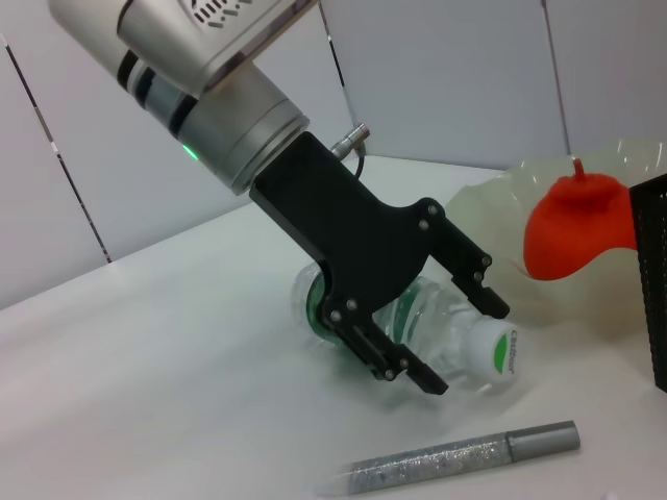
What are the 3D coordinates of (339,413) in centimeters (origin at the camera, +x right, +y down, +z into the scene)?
(-0.1, 9.8, 38.2)

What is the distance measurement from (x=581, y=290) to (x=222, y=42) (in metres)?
0.233

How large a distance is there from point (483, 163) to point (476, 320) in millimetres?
420

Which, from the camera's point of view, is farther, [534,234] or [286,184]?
[534,234]

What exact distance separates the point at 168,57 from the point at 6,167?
1.963 ft

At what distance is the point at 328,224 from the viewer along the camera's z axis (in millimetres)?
315

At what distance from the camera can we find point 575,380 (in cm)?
34.7

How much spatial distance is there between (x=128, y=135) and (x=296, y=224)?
585 millimetres

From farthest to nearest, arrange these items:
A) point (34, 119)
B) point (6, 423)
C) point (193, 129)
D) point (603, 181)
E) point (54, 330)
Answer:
point (34, 119) → point (54, 330) → point (6, 423) → point (603, 181) → point (193, 129)

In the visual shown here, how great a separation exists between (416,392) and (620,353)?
11.7 centimetres

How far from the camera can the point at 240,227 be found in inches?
31.98

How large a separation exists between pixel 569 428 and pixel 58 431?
0.356 m

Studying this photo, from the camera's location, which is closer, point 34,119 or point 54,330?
point 54,330

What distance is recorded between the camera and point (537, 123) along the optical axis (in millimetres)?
639

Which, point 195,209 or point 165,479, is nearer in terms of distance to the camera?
point 165,479

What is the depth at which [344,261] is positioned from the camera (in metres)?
0.315

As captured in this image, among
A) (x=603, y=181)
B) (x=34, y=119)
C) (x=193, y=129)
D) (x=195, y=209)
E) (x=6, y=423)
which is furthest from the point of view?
(x=195, y=209)

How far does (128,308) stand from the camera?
65.4 cm

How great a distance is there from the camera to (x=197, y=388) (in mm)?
461

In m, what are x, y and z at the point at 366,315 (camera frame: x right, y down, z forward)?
(0.013, 0.032, 0.315)

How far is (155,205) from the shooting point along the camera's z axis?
85.6 cm

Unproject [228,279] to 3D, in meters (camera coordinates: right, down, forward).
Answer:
(-0.115, 0.029, 0.647)

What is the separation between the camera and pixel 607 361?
35.4 centimetres
